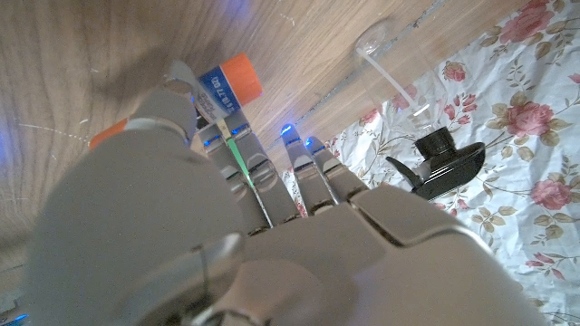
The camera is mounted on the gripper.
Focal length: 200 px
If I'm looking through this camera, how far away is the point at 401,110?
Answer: 0.221 meters
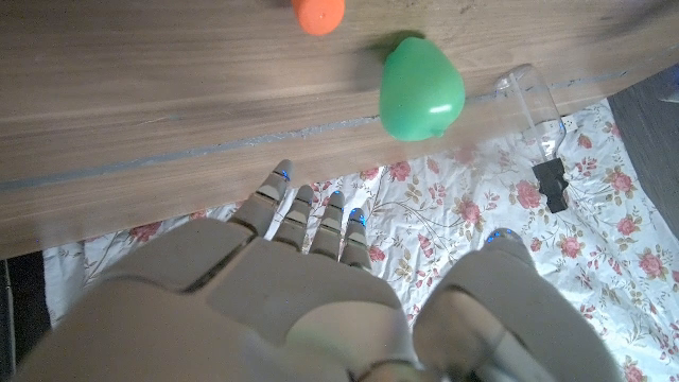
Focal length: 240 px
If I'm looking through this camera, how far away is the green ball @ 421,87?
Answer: 0.177 meters
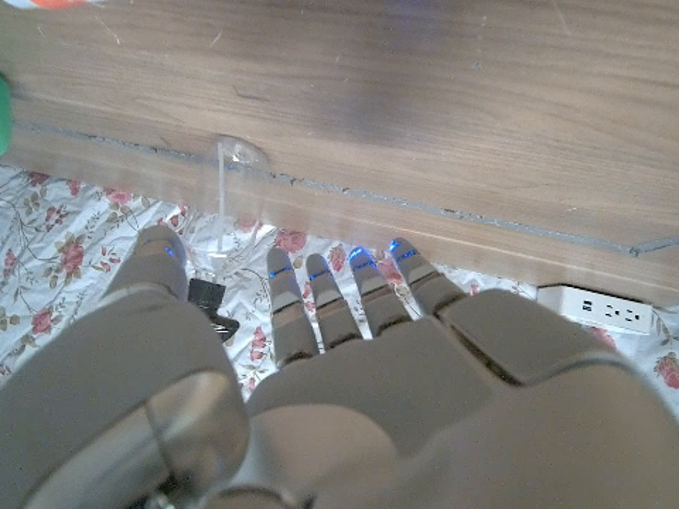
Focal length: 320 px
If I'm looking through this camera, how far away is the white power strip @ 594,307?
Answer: 0.489 meters
